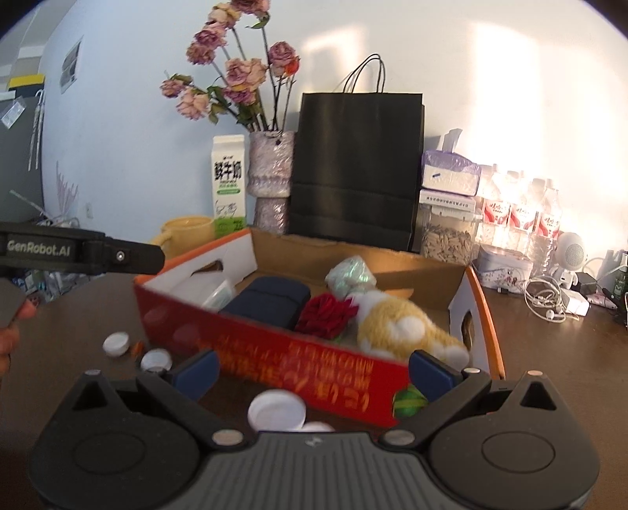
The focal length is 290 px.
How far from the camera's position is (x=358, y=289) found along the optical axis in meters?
0.348

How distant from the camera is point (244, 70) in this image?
0.427 metres

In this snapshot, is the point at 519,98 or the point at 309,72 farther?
the point at 309,72

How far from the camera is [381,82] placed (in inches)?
20.70

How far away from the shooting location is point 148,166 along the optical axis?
2.997 ft

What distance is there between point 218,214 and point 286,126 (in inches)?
11.16

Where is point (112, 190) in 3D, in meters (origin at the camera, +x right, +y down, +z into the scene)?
(-0.941, -0.433, 1.070)

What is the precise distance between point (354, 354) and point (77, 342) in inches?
12.51

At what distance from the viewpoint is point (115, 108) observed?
0.903 meters

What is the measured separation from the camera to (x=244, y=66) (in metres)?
0.422

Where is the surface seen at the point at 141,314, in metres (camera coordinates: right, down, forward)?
(-0.179, 0.032, 0.264)

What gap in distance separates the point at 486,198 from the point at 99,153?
5.185 feet

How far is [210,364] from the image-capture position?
0.112m

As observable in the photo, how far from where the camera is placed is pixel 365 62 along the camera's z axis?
1.699ft

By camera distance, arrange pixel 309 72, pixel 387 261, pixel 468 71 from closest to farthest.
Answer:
pixel 387 261 < pixel 468 71 < pixel 309 72

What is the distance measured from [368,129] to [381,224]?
18.7 cm

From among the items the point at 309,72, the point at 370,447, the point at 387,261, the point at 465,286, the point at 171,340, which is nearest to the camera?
the point at 370,447

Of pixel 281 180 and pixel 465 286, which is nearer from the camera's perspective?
pixel 465 286

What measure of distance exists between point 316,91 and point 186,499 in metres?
0.744

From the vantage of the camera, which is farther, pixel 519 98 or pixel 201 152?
pixel 201 152

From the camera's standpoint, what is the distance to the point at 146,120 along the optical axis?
84.8 cm

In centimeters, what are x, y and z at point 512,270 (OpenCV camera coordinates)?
(35.6, -2.4, 43.8)

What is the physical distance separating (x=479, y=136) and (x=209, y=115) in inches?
22.78
